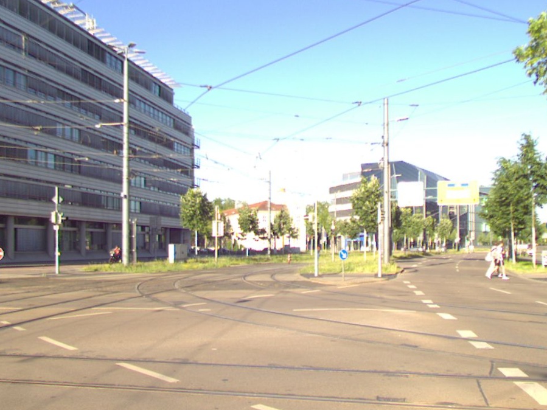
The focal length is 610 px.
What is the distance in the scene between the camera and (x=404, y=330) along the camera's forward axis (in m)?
12.1

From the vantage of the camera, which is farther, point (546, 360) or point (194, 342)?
point (194, 342)

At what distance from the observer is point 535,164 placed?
1389 inches

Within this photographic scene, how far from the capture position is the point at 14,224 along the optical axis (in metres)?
55.8

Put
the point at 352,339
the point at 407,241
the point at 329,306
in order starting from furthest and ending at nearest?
the point at 407,241 → the point at 329,306 → the point at 352,339

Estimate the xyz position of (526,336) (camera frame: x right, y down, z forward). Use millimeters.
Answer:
(4654, 2366, 11167)

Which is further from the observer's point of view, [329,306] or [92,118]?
[92,118]

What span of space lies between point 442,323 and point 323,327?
9.01 feet

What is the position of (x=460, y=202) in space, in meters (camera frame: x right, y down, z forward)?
(17.72, -0.15, 58.21)

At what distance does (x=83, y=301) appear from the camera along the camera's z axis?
2001 cm

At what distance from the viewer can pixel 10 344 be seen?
10354mm

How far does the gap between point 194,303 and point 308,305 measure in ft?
12.2

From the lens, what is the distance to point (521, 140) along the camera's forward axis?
3540 cm

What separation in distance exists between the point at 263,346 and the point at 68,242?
5868 cm

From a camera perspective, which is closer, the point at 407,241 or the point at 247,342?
the point at 247,342

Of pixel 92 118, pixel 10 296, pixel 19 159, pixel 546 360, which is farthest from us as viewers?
pixel 92 118

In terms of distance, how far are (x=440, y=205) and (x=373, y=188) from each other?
52.3ft

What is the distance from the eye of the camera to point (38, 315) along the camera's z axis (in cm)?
1579

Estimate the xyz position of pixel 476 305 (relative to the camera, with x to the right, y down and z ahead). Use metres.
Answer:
(5.97, 2.91, 17.93)

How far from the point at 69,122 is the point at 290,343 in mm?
57295

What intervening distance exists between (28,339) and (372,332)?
259 inches

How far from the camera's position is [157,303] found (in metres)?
19.3

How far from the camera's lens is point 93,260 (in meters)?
68.4
